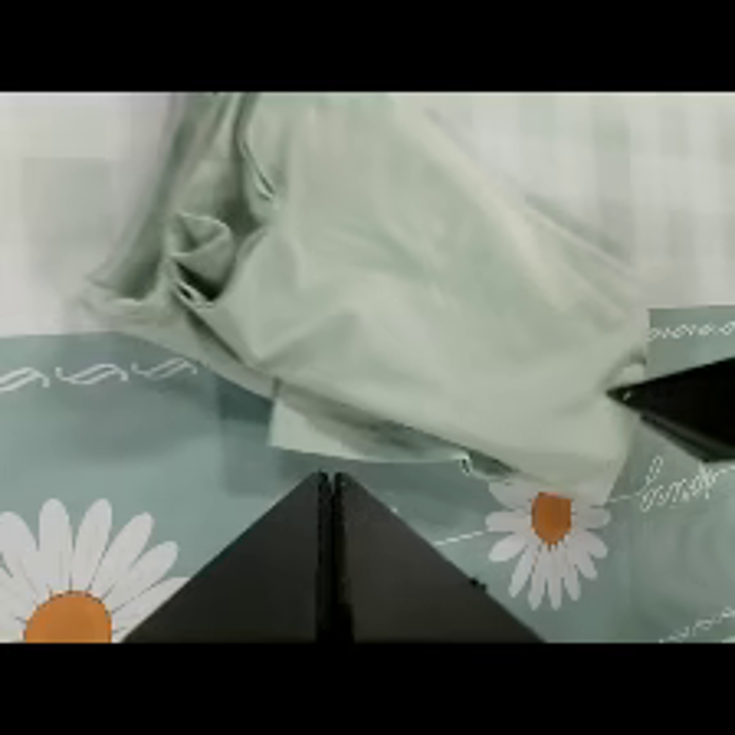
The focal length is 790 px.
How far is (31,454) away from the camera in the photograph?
33.2 centimetres

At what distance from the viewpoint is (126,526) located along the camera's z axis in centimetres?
35.3

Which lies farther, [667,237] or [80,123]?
[667,237]

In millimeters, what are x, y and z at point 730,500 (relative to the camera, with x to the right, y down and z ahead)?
(301, 94, 613)

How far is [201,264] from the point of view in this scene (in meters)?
0.364

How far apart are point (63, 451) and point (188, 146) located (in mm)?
155

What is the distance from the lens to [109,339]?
1.161 feet

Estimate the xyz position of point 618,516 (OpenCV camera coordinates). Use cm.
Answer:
(18.9, 9.3, 53.9)

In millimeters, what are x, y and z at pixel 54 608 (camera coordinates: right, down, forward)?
(-122, 97, 333)

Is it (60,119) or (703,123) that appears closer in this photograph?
(60,119)

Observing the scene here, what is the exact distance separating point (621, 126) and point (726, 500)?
29.6cm

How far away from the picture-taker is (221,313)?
35.5 centimetres

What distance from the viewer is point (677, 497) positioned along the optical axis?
577 mm

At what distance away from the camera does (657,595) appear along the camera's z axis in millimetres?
557

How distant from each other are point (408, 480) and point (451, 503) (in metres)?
0.034

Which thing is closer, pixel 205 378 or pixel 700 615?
pixel 205 378

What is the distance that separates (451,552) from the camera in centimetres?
45.5

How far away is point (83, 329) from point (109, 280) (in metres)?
0.026

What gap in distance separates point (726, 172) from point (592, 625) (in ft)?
1.209

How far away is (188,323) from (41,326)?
0.214 feet

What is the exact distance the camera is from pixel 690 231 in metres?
0.595
